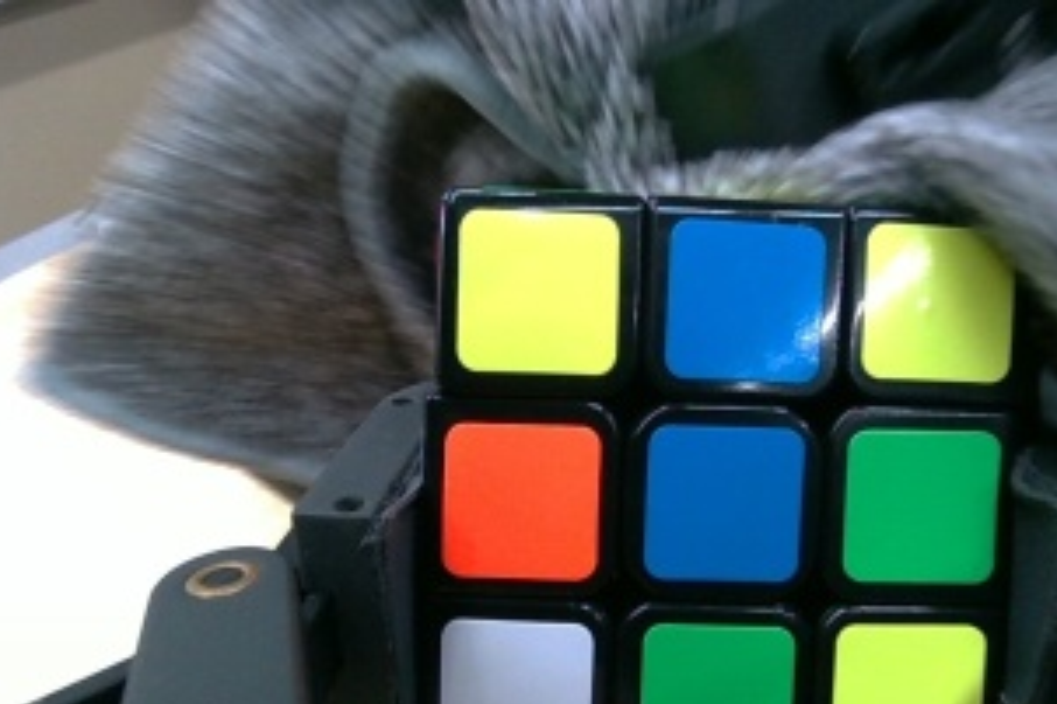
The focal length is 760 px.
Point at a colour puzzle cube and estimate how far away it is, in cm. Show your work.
Location: (726, 411)
Endpoints: (423, 477), (1007, 510)
Apparent size = √((1007 − 423)² + (510 − 477)²) = 585 px
Actual size ≈ 6.2 cm
Depth = focal length × actual size ÷ apparent size = 760 × 6.2 ÷ 585 = 8.1 cm
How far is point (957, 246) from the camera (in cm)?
7.7
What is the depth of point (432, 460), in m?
0.081
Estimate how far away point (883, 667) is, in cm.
8.0
